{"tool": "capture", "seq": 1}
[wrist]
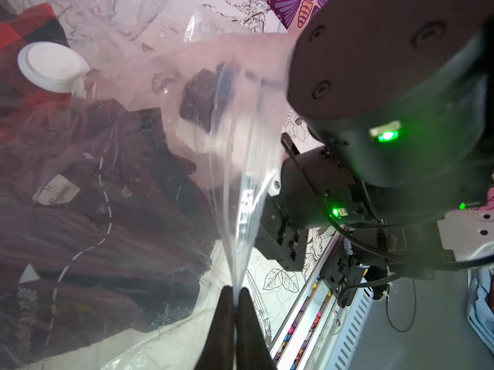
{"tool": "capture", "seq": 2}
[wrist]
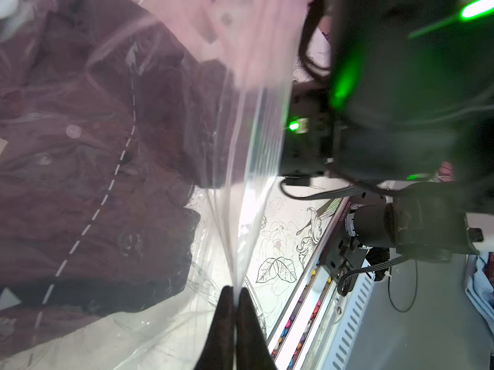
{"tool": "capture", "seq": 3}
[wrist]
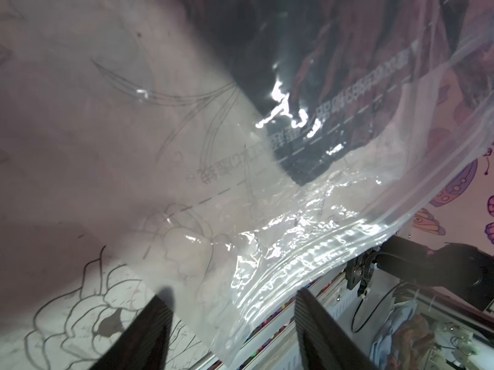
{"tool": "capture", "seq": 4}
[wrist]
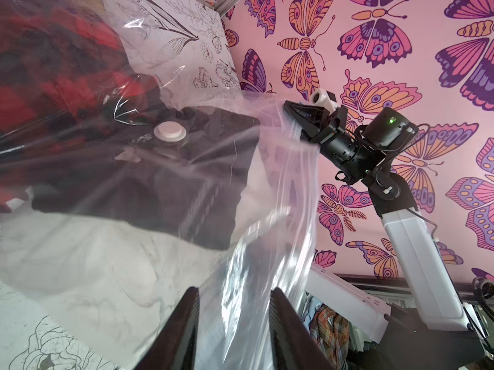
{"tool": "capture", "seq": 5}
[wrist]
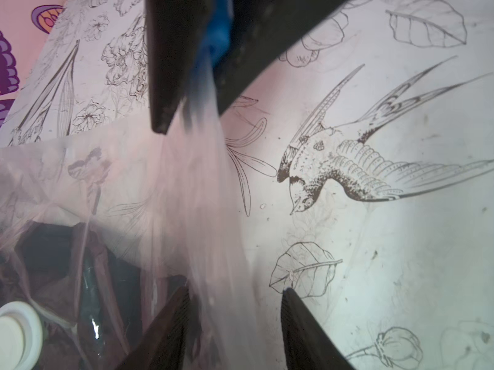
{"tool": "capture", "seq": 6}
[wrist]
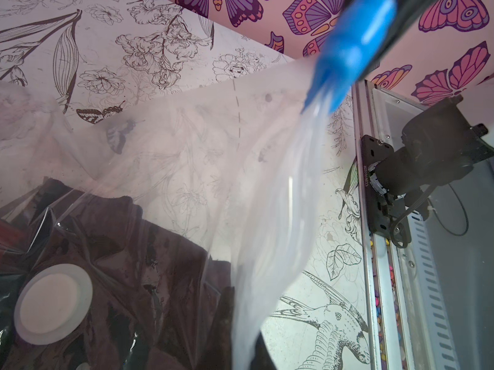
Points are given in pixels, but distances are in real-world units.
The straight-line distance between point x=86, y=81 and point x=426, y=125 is four hundred ninety-nine millimetres.
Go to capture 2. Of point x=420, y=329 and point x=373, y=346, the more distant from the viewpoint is point x=420, y=329.
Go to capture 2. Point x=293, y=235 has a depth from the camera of three hundred fifteen millimetres.
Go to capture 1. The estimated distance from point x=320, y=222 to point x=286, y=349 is two hundred forty-three millimetres.
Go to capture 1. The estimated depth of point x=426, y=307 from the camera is four hundred sixty-one millimetres.
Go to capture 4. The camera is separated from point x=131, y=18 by four hundred thirty millimetres.
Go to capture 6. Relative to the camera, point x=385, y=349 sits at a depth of two hundred sixty-six millimetres.
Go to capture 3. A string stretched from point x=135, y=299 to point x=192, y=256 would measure thirty-nine millimetres.
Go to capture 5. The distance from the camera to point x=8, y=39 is three hundred sixty-two millimetres.
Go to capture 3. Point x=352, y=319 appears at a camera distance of four hundred nine millimetres.
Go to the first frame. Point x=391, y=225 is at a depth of one hundred forty millimetres.
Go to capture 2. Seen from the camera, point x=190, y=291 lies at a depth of two hundred thirty-five millimetres.
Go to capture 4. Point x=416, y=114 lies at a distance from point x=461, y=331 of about four hundred fifty-eight millimetres.
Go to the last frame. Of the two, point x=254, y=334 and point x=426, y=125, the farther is point x=426, y=125.
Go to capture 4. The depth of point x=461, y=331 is three hundred nineteen millimetres.
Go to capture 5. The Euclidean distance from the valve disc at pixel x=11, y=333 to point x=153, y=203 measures one hundred thirty-two millimetres.
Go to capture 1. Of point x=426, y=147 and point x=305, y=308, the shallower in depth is point x=426, y=147.
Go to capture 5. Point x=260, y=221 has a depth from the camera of one hundred sixty-four millimetres.
